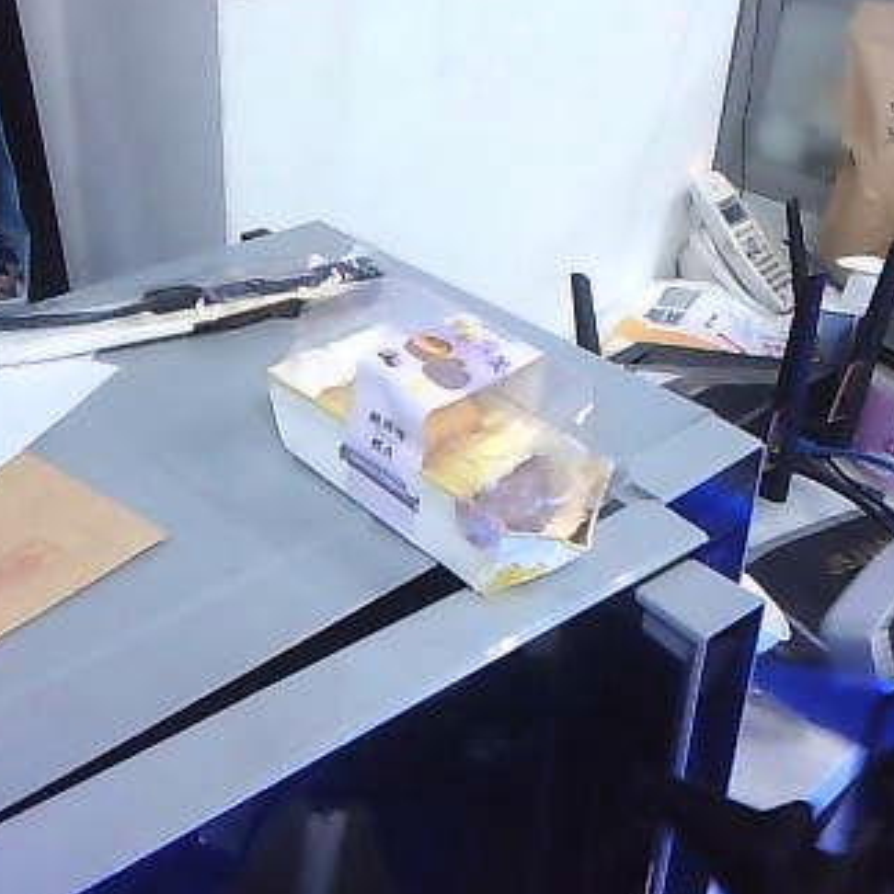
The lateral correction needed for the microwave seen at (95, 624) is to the left.
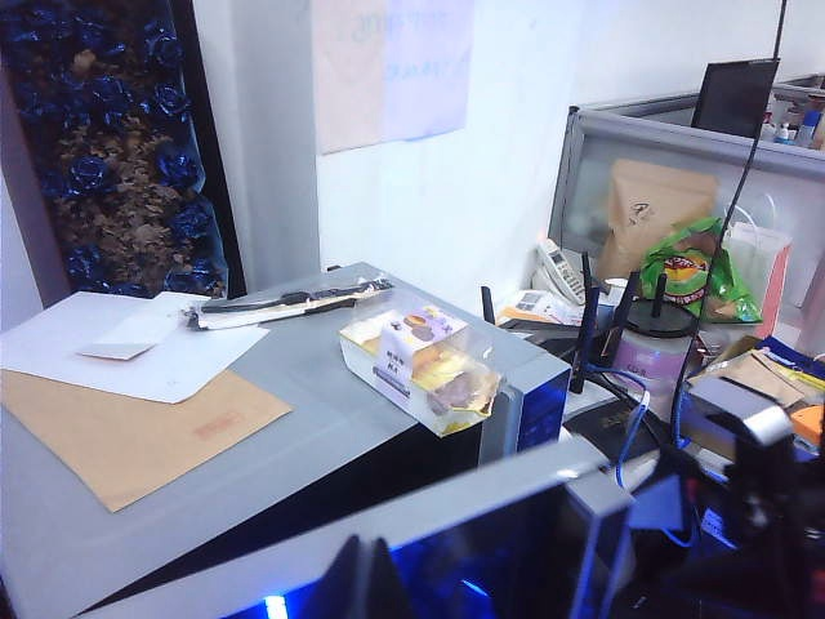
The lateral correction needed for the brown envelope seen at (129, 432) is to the left.
